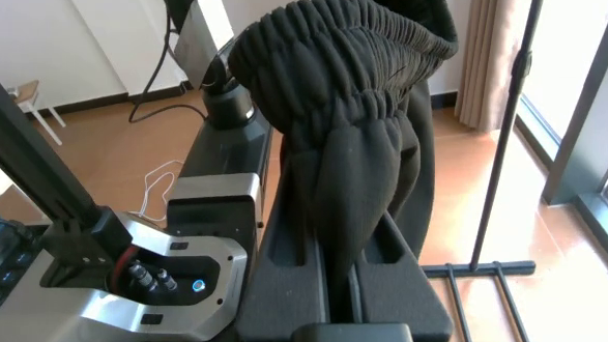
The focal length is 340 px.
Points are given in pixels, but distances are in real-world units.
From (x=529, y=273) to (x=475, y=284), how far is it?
18.7 cm

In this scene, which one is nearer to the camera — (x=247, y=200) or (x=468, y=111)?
(x=247, y=200)

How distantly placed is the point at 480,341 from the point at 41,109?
373.6 centimetres

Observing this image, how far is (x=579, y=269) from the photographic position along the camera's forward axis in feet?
3.861

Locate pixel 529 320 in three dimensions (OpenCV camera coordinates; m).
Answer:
(0.737, 0.489, 1.102)

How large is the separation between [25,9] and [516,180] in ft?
11.163

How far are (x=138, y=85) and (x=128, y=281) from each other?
2795mm

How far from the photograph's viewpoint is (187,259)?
1.484 feet

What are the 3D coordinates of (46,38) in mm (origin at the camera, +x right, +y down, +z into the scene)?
(-2051, -1052, 2561)

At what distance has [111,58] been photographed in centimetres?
263.3

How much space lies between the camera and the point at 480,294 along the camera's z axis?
119.3 centimetres

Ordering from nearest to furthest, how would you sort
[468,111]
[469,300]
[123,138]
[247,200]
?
1. [247,200]
2. [469,300]
3. [468,111]
4. [123,138]

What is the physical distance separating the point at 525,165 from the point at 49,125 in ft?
12.336

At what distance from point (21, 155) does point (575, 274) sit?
5.009 feet

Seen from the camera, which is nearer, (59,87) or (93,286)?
(93,286)

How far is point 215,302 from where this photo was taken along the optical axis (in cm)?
39.7

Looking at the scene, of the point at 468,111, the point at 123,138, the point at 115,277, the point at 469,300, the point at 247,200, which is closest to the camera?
the point at 115,277

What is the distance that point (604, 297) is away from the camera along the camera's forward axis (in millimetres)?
1103

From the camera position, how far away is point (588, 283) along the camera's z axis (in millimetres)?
1142

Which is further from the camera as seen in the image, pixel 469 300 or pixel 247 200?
pixel 469 300

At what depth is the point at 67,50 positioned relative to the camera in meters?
2.628

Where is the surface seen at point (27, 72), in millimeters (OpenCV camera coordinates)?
(-2371, -850, 2753)

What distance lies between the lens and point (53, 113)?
296.8 cm
